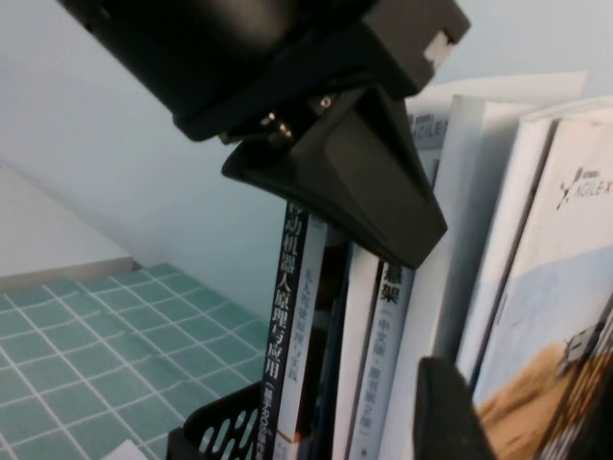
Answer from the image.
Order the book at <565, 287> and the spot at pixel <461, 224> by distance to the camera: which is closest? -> the spot at pixel <461, 224>
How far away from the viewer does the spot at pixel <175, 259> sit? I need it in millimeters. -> 797mm
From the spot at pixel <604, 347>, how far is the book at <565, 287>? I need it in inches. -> 3.4in
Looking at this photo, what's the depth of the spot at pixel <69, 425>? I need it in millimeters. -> 455mm
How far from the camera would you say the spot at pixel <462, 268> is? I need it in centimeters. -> 21.4cm
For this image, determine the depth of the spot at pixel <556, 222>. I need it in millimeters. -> 212mm
